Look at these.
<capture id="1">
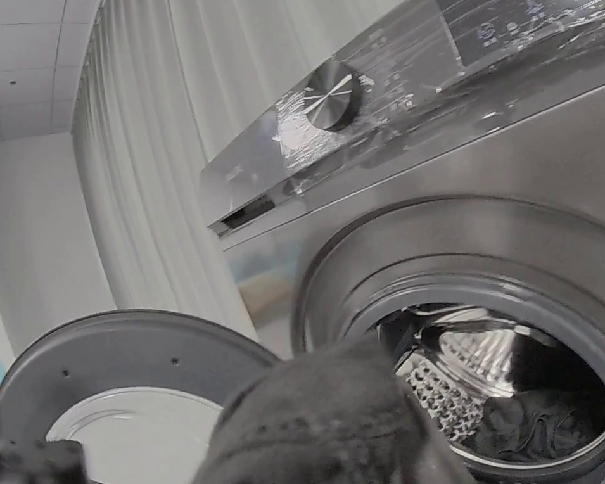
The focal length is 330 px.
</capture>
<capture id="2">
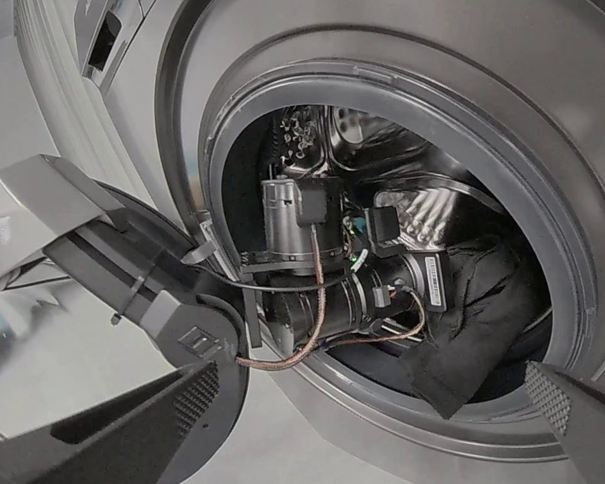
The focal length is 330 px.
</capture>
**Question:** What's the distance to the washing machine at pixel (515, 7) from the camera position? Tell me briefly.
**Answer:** Close to 3 in.

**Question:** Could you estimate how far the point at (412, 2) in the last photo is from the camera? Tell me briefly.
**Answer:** About 4 in.

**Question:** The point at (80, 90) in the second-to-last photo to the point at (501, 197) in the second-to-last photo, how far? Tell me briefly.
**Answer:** About 163 in, straight-line.

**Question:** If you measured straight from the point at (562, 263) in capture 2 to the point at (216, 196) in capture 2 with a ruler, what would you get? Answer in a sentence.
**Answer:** I get 11 in.

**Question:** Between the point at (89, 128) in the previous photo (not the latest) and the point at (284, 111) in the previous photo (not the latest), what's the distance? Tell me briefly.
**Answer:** Straight line: 132 in.

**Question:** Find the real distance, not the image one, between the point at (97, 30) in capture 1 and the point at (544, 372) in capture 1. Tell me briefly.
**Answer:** Straight line: 136 in.

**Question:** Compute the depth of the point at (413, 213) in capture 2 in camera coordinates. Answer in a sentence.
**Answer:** It's about 21 in away.

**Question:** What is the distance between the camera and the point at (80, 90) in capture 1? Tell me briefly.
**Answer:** Roughly 120 in.

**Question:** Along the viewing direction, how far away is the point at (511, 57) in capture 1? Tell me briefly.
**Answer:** Roughly 6 in.

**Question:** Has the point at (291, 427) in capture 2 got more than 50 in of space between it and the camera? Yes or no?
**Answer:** No.

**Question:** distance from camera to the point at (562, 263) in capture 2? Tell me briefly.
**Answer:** 5 in or so.

